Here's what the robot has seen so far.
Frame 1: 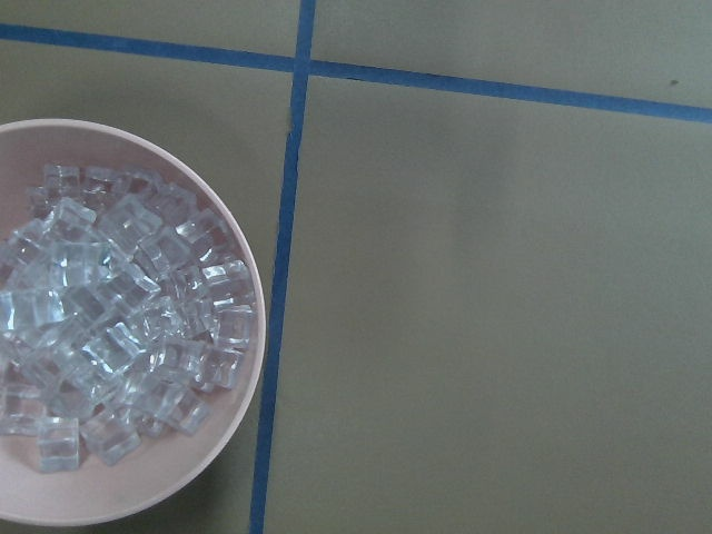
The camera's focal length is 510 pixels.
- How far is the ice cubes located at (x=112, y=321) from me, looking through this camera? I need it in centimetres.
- Around 30 centimeters.
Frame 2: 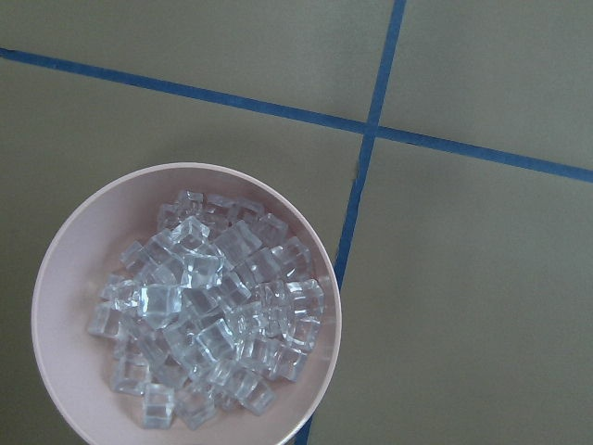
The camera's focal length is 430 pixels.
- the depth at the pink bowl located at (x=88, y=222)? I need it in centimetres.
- Around 29 centimeters.
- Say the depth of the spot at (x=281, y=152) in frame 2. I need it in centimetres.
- It's 37 centimeters away.
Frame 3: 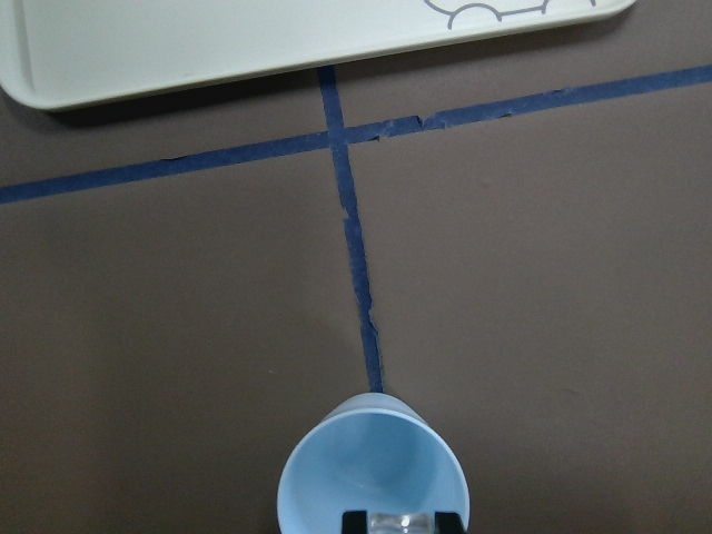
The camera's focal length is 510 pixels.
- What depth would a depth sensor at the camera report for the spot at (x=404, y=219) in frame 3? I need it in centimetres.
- 29 centimeters or so.
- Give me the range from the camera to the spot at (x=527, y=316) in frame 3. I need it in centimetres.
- Close to 29 centimeters.
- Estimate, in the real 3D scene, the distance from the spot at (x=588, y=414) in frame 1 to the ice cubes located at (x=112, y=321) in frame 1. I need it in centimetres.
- Best guess: 33 centimeters.
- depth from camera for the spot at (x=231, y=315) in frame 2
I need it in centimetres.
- Roughly 32 centimeters.
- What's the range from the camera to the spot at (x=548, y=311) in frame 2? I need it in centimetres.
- The camera is 36 centimeters from the spot at (x=548, y=311) in frame 2.
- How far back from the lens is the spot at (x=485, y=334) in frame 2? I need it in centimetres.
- Roughly 36 centimeters.
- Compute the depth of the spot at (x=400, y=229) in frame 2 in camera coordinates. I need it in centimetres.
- Depth: 37 centimeters.
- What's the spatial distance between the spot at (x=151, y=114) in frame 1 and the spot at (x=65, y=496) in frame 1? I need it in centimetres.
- Straight line: 24 centimeters.
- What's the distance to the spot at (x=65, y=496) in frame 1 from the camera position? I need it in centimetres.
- Maybe 28 centimeters.
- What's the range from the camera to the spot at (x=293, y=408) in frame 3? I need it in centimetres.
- It's about 29 centimeters away.
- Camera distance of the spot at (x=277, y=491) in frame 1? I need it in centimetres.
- Estimated at 36 centimeters.
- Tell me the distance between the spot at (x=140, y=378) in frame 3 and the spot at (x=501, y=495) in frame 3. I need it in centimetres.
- It's about 21 centimeters.
